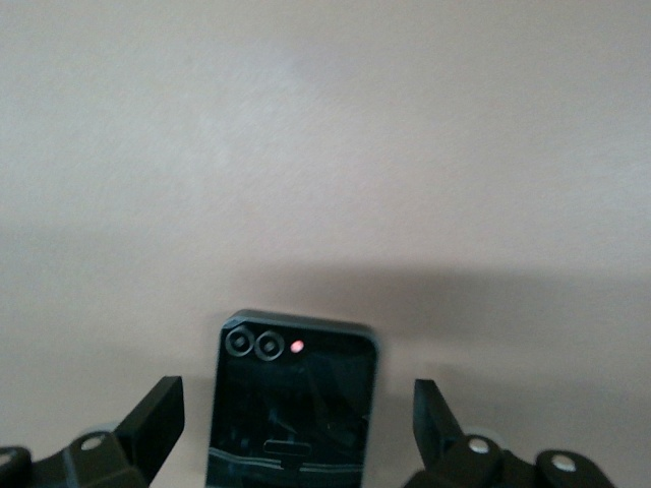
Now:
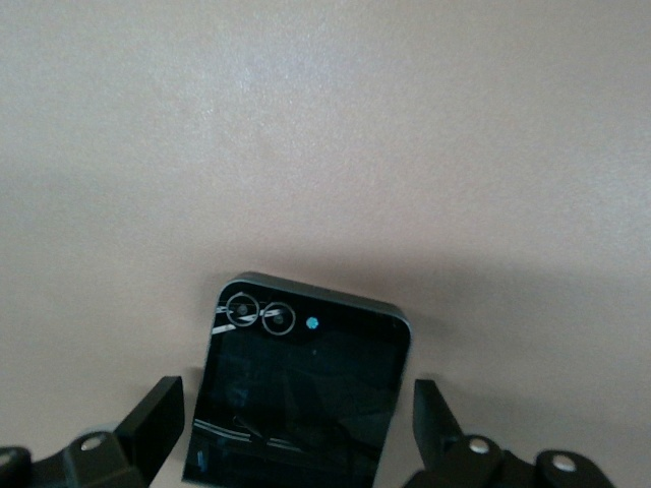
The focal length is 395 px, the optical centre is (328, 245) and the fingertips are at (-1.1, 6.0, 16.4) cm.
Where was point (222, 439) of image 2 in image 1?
[232, 464]
